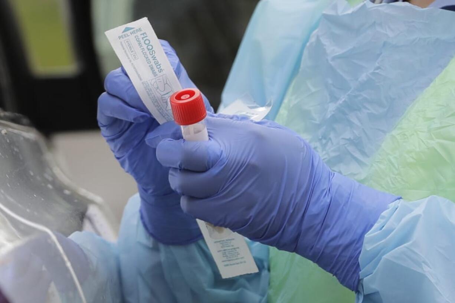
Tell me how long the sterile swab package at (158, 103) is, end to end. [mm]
around 189 millimeters
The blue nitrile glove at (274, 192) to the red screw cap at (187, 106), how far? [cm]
Best guess: 9 centimeters.
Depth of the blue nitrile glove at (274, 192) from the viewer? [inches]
21 inches, roughly.
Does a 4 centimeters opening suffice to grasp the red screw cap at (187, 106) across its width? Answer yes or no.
yes
